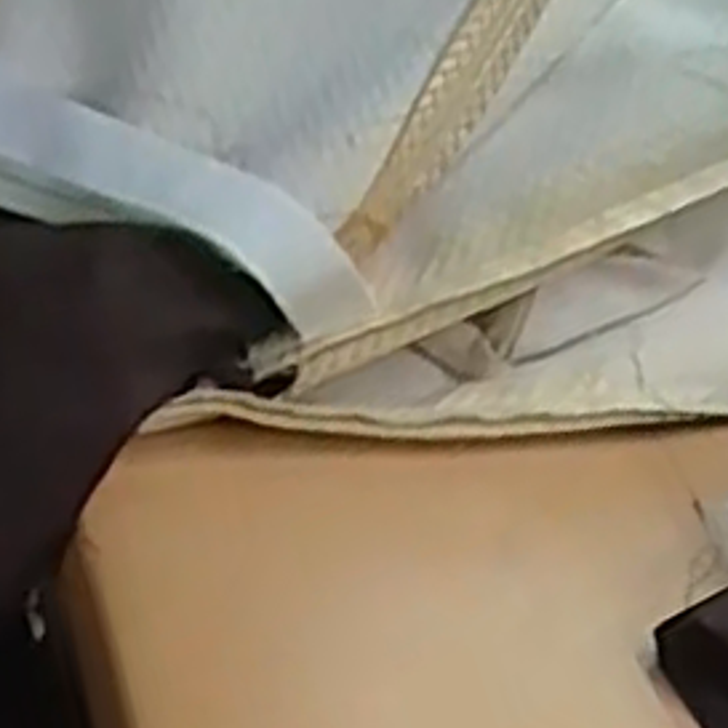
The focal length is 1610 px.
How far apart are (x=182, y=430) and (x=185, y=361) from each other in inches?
0.97

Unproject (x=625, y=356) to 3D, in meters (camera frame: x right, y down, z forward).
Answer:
(0.085, -0.003, 0.523)

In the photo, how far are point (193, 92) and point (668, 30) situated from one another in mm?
154

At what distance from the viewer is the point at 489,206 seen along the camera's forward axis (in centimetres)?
50.3

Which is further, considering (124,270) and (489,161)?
(489,161)

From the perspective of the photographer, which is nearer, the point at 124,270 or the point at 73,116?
the point at 124,270

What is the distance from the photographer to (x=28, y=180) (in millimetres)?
522

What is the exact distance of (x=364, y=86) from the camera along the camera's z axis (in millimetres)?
507

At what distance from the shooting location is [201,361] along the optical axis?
486mm

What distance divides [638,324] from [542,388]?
0.045 meters

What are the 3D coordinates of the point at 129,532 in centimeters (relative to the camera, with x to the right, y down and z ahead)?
(-6.6, 4.7, 45.9)

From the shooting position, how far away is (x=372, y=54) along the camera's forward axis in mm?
507

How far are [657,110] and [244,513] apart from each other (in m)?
0.180

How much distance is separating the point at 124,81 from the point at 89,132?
0.020 m

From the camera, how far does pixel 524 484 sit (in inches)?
19.06

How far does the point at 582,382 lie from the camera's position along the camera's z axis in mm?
511

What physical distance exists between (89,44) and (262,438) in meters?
0.148

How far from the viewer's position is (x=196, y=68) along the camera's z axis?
0.516m

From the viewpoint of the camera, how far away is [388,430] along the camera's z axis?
0.493m

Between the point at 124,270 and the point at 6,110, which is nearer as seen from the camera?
the point at 124,270

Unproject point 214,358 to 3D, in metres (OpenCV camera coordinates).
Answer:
(-0.045, -0.002, 0.490)
